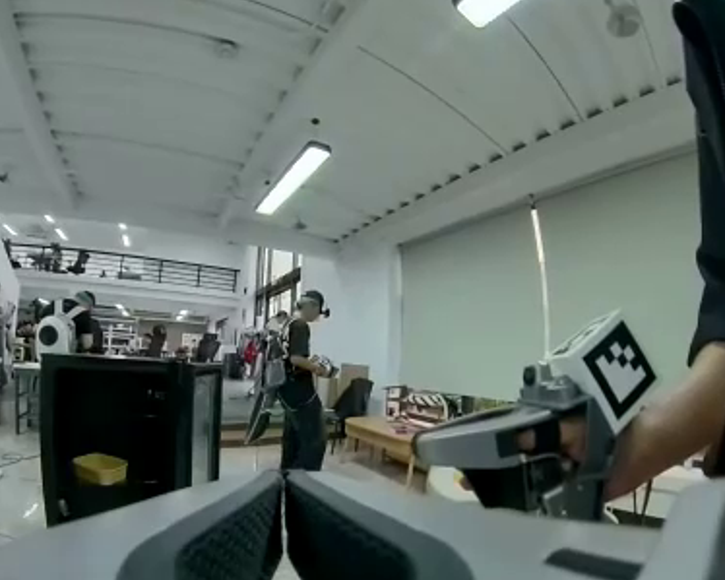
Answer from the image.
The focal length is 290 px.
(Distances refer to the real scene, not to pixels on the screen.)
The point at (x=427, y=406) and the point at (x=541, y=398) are 2.77 meters apart.
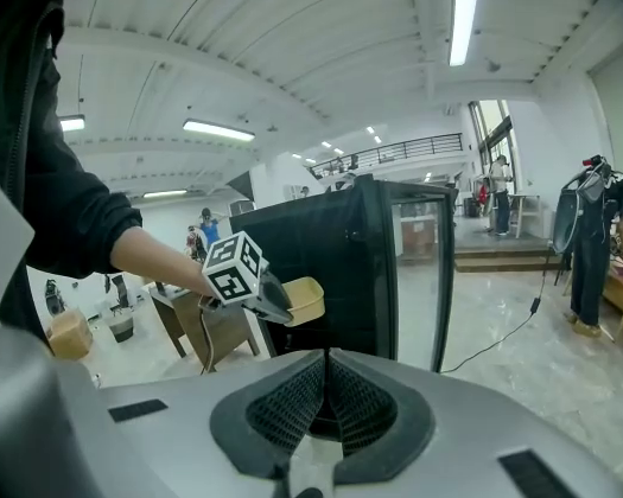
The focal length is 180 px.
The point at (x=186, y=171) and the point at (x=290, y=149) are 2.63 meters apart.
